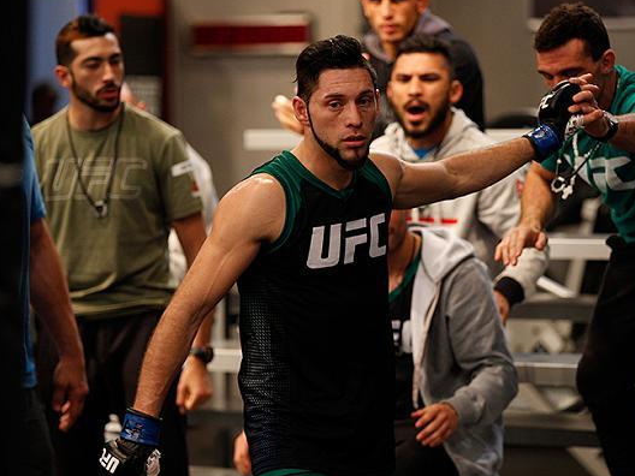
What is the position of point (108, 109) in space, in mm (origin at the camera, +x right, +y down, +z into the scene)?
(-715, -439, 8482)

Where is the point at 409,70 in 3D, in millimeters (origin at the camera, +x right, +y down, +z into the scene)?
(326, -595, 8764)

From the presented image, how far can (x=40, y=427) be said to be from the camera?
638 centimetres

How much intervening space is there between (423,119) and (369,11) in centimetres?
114

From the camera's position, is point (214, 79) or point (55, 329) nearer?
point (55, 329)

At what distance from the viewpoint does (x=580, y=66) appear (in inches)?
271

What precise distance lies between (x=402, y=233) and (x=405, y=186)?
141cm

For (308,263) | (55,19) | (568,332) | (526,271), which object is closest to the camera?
(308,263)

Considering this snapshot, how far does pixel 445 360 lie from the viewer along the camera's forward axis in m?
7.91

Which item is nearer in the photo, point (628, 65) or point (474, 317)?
point (474, 317)

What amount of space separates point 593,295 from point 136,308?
5.47 metres

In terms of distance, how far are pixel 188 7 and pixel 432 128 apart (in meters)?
8.89

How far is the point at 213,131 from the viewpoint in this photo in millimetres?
17429

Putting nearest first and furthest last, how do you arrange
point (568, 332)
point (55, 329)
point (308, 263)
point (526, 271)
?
point (308, 263) → point (55, 329) → point (526, 271) → point (568, 332)

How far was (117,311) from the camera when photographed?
8.41 metres

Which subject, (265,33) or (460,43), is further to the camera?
(265,33)

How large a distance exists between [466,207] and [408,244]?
101cm

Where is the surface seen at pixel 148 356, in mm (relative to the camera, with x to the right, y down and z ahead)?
(-400, 281, 5858)

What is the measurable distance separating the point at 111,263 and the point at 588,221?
18.8 feet

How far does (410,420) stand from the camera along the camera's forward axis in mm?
7970

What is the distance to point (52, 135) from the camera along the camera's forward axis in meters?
8.64

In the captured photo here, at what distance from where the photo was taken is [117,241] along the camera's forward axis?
8435 mm

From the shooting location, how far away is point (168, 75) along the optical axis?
17.4m
